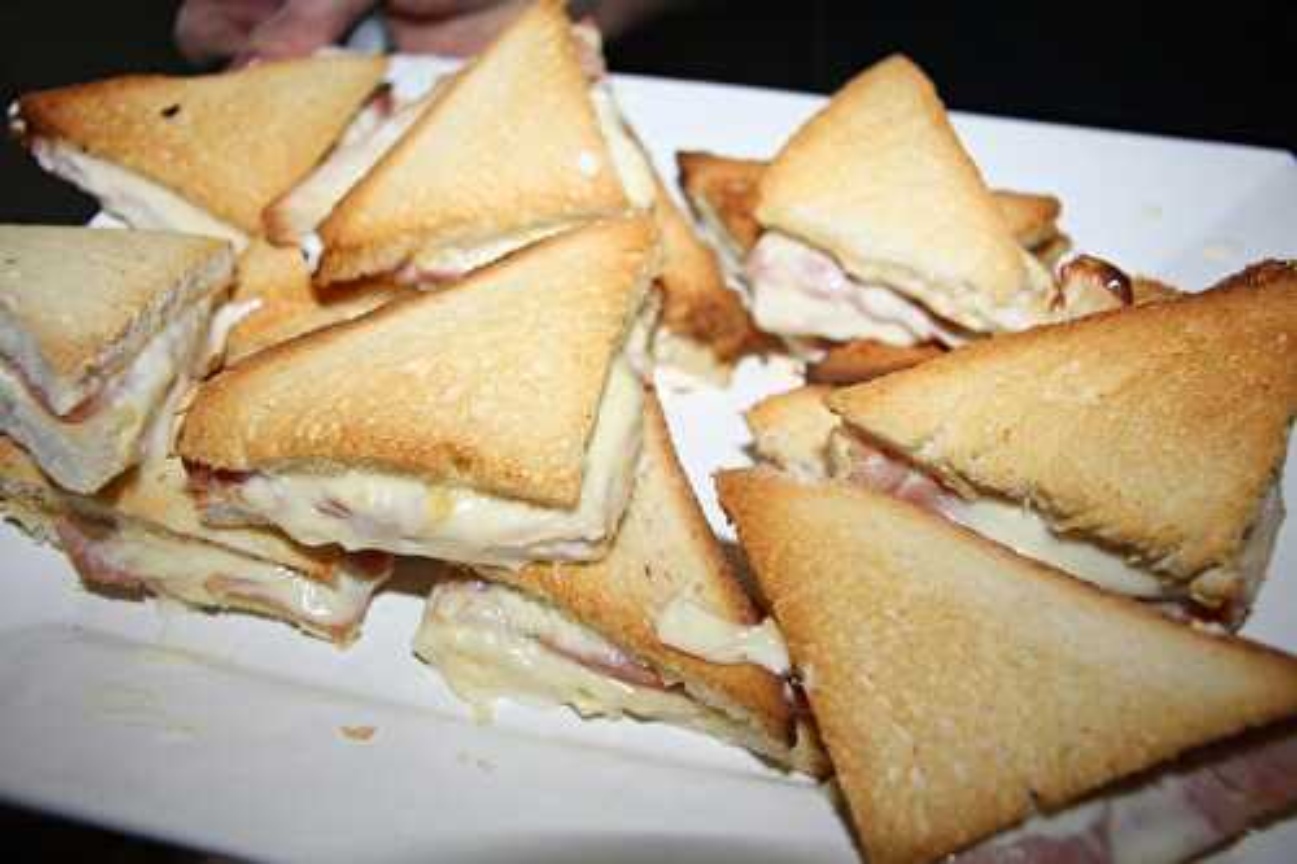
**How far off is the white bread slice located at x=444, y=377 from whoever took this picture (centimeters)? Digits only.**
37.3

